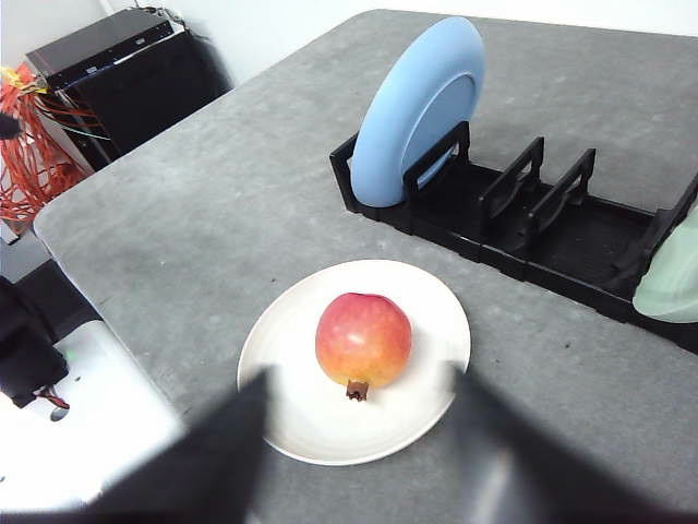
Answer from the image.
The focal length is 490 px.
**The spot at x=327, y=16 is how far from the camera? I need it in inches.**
Depth: 45.6 inches.

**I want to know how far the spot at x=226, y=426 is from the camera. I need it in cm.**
Estimated at 9.0 centimeters.

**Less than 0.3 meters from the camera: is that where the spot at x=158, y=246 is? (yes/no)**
No.

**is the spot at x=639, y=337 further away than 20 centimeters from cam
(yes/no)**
Yes.

